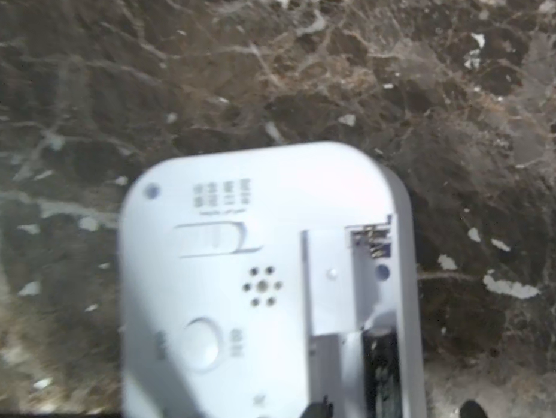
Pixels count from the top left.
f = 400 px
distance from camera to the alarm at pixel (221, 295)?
The z-distance from the camera to the alarm at pixel (221, 295) is 11.0 cm.
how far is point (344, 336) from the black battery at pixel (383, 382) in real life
A straight line from the black battery at pixel (383, 382) to point (344, 336) would be 1.4 cm long.
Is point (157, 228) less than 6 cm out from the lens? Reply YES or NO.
NO.
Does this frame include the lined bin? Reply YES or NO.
NO.
